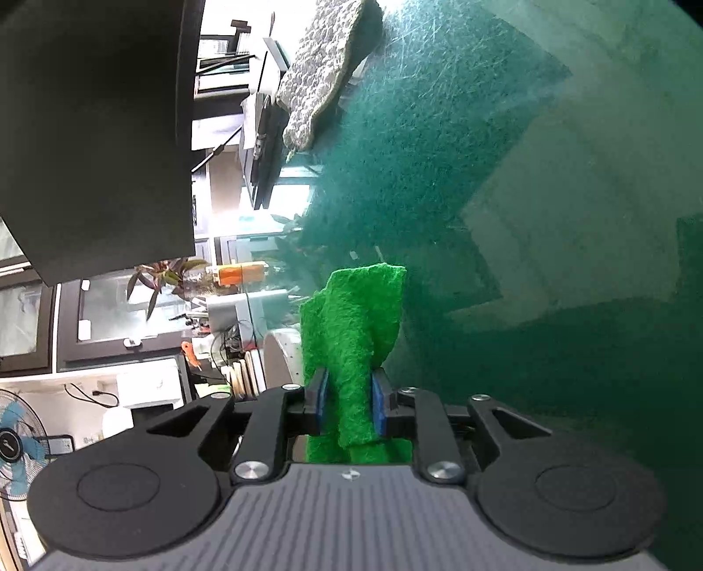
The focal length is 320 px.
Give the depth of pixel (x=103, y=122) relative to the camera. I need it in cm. Around 26.8 cm.
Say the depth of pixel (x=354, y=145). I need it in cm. Roughly 20.3 cm from the viewpoint.
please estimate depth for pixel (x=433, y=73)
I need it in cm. The depth is 12.7 cm.
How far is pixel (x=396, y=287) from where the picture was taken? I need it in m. The depth is 0.158 m.
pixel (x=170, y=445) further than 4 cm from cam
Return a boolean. true
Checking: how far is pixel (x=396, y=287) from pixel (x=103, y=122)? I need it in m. Around 0.387 m.
